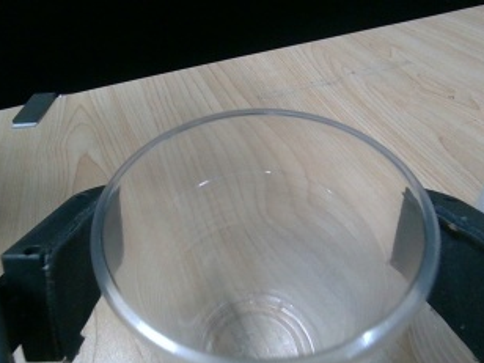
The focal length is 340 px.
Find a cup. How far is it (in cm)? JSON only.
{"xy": [244, 244], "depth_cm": 16.6}
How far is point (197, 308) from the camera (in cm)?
14.5
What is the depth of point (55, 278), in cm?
6.6
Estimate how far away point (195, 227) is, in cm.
14.2
